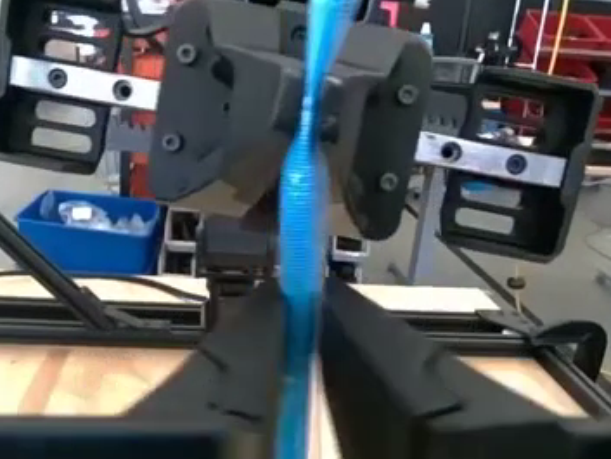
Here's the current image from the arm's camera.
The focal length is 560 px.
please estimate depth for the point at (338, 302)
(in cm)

9.4 centimetres.

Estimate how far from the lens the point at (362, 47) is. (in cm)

14.7 centimetres.

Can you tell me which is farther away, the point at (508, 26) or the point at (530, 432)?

The point at (508, 26).

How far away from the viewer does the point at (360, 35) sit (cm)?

15.0 centimetres.

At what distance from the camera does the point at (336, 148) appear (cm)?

10.8 centimetres.

